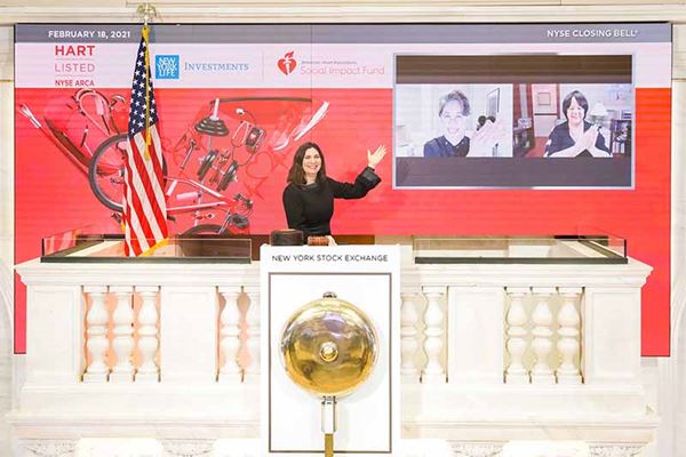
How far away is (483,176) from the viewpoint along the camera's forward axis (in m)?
7.34

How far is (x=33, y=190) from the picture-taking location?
7383 millimetres

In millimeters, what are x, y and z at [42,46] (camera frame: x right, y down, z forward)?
(-2398, -1457, 7285)

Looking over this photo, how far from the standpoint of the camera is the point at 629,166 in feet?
23.9

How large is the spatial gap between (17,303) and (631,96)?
5.19m

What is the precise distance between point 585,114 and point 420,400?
365 cm

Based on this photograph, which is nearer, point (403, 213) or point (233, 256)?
point (233, 256)

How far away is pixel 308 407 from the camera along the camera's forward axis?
11.8 ft

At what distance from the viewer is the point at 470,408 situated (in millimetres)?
4496

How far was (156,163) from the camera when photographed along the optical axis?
6.93m

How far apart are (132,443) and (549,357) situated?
6.93 feet

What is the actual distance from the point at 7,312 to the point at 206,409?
362 cm

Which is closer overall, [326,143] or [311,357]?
[311,357]

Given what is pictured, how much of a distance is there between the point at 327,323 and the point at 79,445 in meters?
1.73

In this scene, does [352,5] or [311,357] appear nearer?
[311,357]

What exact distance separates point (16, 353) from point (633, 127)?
529cm

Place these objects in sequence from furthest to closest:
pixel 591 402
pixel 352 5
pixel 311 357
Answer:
1. pixel 352 5
2. pixel 591 402
3. pixel 311 357

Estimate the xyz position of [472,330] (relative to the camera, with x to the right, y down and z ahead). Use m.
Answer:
(0.64, 0.51, 4.51)

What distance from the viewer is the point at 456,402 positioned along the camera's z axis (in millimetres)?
4496

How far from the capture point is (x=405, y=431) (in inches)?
174

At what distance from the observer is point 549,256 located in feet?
15.5

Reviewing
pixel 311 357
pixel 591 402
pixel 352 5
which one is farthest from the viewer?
pixel 352 5

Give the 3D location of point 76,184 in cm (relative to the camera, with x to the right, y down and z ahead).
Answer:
(-216, -36, 737)
